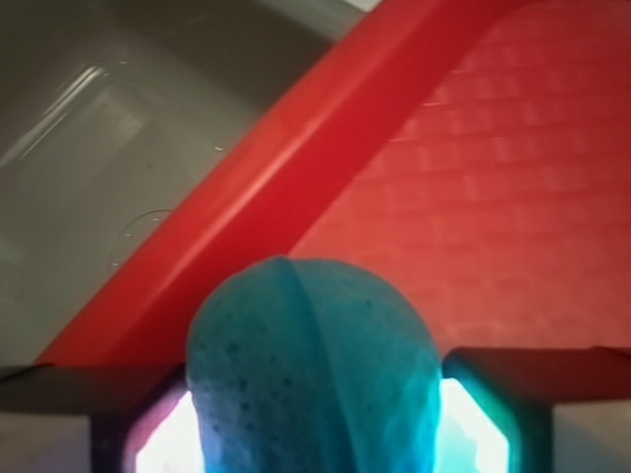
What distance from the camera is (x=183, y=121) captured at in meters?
0.164

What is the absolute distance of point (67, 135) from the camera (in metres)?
0.167

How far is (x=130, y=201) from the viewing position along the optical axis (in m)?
0.155

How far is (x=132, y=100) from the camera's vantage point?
0.169 meters

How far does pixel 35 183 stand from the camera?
0.532 feet

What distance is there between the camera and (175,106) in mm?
166

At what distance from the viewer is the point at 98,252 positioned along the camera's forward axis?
0.150m

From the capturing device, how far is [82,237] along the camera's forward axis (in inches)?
6.01

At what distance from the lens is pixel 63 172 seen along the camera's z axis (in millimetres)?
162
